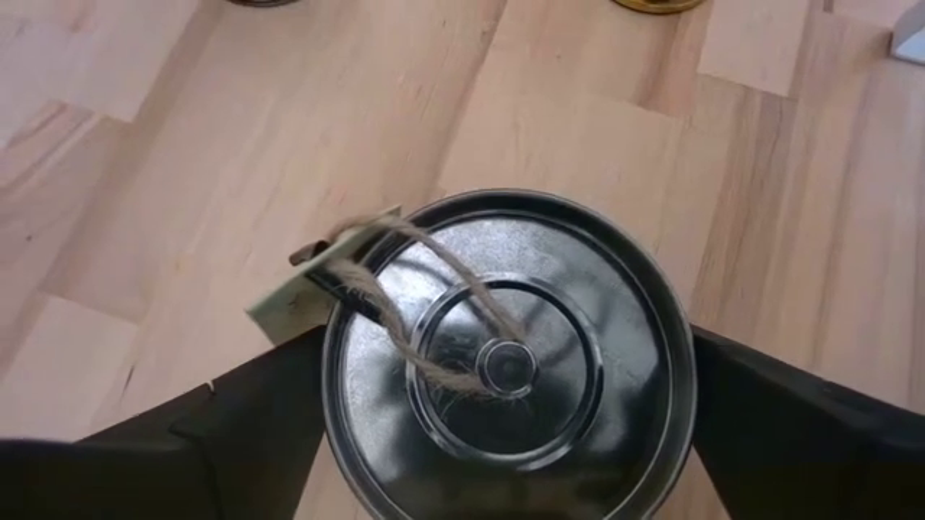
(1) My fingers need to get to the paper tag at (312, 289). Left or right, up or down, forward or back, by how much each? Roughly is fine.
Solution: left 41 millimetres; up 16 millimetres; back 6 millimetres
